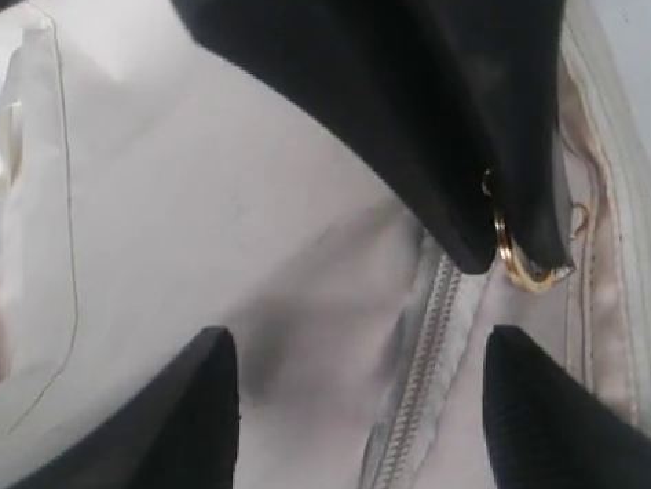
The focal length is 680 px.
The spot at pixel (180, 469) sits 0.089 m from the camera.
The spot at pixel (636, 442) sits 0.083 m from the camera.
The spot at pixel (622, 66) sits 0.328 m from the camera.
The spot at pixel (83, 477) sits 0.076 m from the camera.
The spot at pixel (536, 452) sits 0.091 m from the camera.
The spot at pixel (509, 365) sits 0.099 m from the camera.
